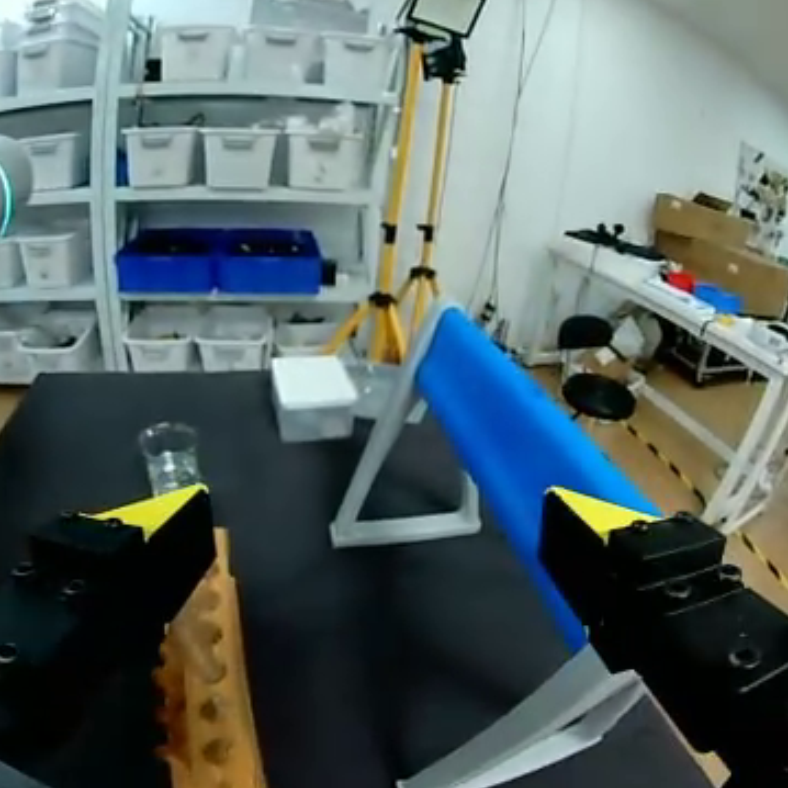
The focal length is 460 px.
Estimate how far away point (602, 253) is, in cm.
208.0
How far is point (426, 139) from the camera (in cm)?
225.7
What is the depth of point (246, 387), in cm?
72.8
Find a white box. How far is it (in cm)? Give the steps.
Location: (314, 394)
Edges: (276, 401), (357, 397)
Size in pixels = sqrt((357 - 276)^2 + (401 - 397)^2) = 81 px
Real size ≈ 10.7 cm
Distance = focal length * real size / size in pixels = 460 * 10.7 / 81 = 60.8 cm
